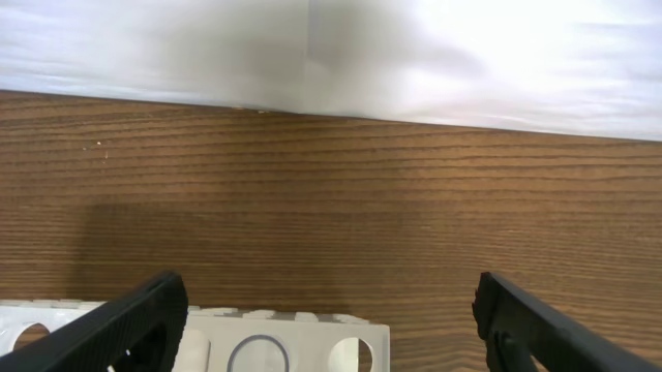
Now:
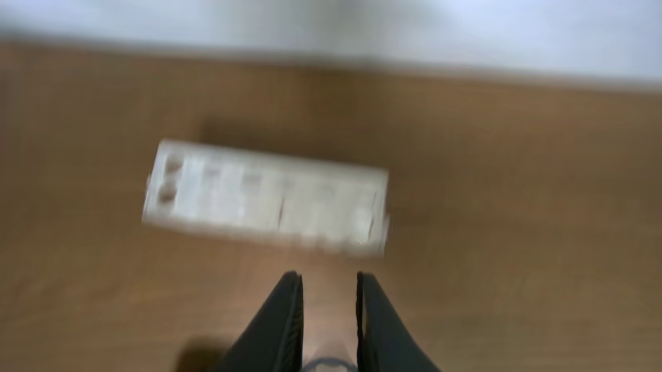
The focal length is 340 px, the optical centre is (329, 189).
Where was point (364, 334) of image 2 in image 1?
on the gripper
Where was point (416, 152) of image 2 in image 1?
[425, 247]
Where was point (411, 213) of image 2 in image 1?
[425, 346]
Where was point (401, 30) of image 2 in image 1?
[399, 74]
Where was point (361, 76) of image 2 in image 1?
[342, 137]
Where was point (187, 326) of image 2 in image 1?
out of view
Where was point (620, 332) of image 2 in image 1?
out of view
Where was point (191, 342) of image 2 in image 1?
out of view
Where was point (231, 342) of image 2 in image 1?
out of view
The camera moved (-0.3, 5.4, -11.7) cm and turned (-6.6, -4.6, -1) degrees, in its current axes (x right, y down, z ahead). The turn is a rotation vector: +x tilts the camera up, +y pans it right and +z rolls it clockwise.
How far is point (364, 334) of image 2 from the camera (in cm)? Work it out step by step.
Same point in image 1: it moves with the camera, so can't triangulate
Estimated depth ≈ 7.0 cm
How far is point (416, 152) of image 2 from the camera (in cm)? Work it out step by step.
Same point in image 1: (425, 247)
Lens distortion: small
Corrected for the turn = (425, 247) rotated by (6.6, 4.6, 1) degrees = (453, 210)
Parallax in y = 210 − 152 = 58 px
Pixels from centre = 210 − 189 = 21 px
Depth = (focal length × move down − pixels from centre × move ahead) / parallax = (340 × 5.4 − 21 × (-11.7)) / 58 = (1836 − (-245.7)) / 58 = 2081.7 / 58 = 35.9 cm
